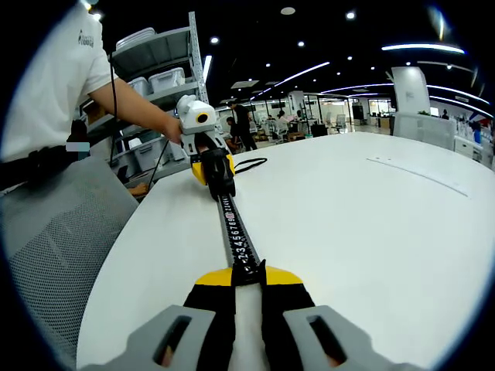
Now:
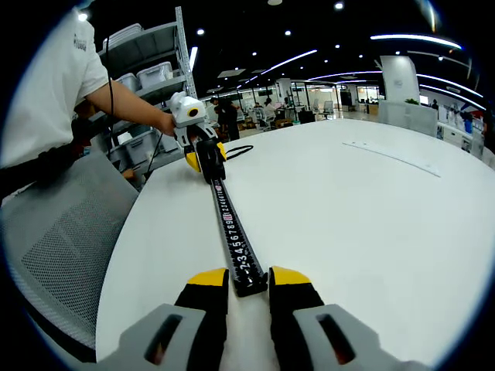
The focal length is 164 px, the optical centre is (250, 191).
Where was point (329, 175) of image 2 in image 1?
[356, 196]
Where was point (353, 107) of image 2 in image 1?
[365, 120]
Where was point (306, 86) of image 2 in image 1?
[319, 99]
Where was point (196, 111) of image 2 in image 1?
[205, 117]
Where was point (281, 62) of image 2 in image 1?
[294, 74]
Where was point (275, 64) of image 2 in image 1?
[288, 76]
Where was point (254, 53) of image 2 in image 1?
[268, 64]
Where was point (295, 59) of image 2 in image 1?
[308, 71]
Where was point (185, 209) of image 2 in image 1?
[184, 229]
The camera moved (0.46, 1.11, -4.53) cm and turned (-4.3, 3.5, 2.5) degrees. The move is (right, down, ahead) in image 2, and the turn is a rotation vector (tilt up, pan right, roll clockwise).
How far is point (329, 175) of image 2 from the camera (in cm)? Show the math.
Match in image 1: (356, 196)
Lens distortion: too large to triangulate
Depth by eye ≈ 25.3 cm
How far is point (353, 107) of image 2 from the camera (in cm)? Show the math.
Match in image 1: (365, 120)
Lens distortion: too large to triangulate
Depth by eye ≈ 485.2 cm
